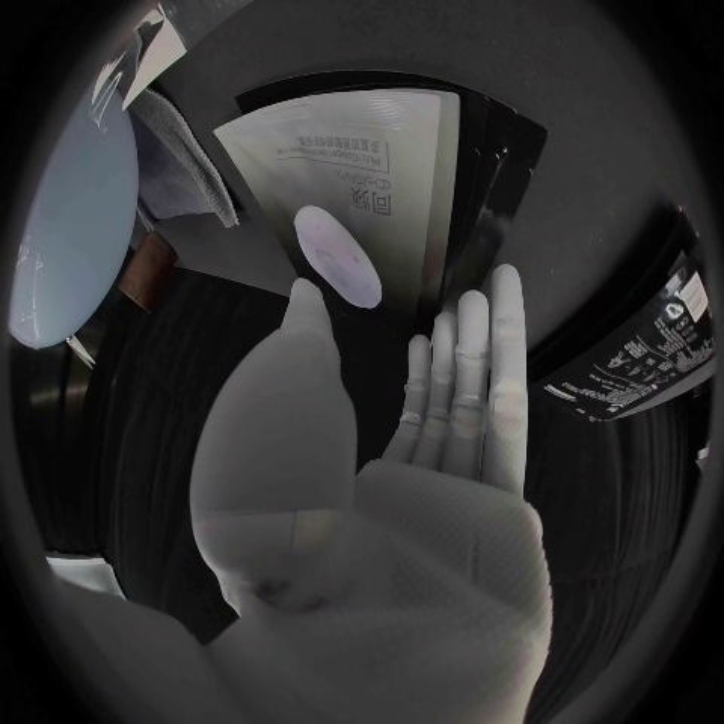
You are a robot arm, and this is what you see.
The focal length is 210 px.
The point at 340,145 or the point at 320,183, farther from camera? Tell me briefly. That would be the point at 320,183.
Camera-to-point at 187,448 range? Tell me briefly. 22.4in.
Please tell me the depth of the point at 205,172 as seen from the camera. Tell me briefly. Around 4.4in.
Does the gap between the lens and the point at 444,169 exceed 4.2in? no
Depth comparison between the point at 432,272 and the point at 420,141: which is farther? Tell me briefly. I'd go with the point at 432,272.
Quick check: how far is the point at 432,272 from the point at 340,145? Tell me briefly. Roughly 3.1in in a straight line.
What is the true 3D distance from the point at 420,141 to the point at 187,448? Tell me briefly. approx 35.8in
